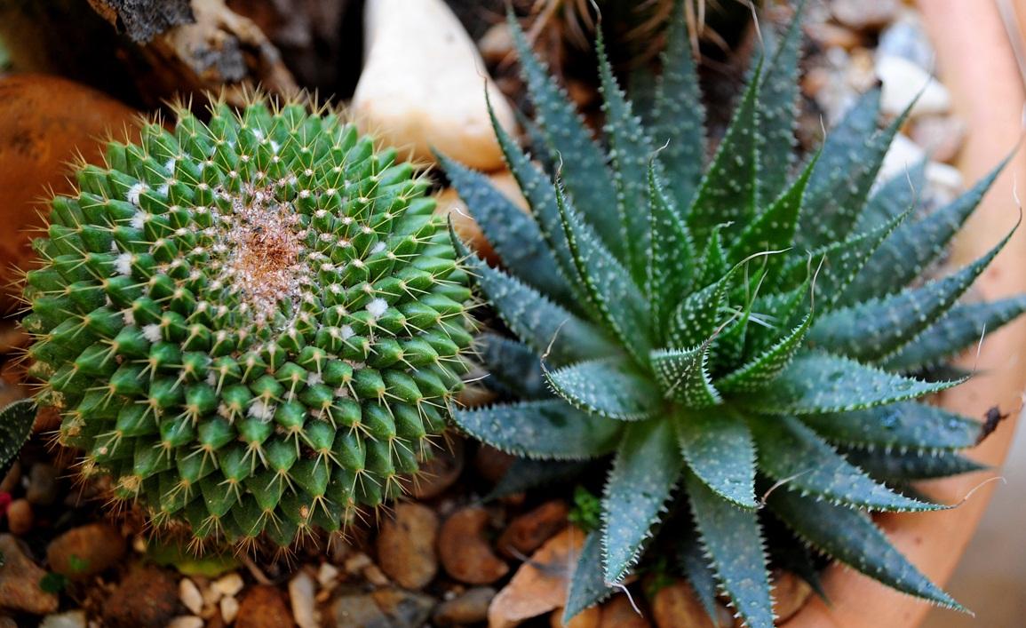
farther from lens, the white stone at pixel (909, 87) or the pointed succulent leaf at pixel (626, 164) - The white stone
the round brown pebble at pixel (409, 546) physical width - 13 mm
object width the white stone at pixel (909, 87) - 15 mm
the round brown pebble at pixel (409, 546) max extent - 20 mm
